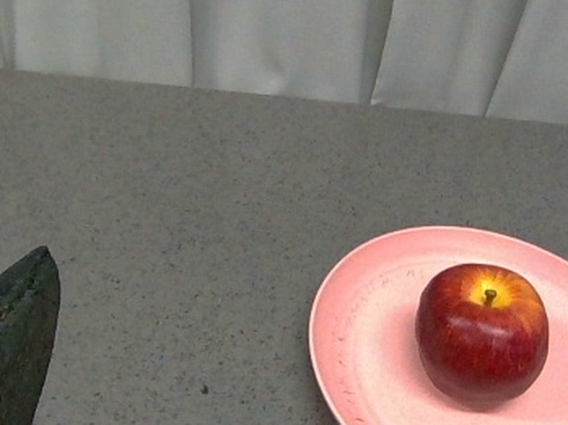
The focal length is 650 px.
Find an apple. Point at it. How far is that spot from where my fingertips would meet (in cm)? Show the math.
Where the fingertips would meet: at (328, 267), depth ≈ 10.2 cm
Apple: at (482, 323), depth ≈ 36.7 cm
Ahead = object depth − fingertip depth = 36.7 − 10.2 = 26.5 cm
Right of the fingertips ≈ 11.5 cm
Down from the fingertips ≈ 8.0 cm
Straight-line distance = √(ahead² + right² + down²) = √(26.5² + 11.5² + 8.0²) = 30.0 cm
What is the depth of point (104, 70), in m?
0.75
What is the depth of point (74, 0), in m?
0.70
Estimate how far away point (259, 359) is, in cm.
43.0
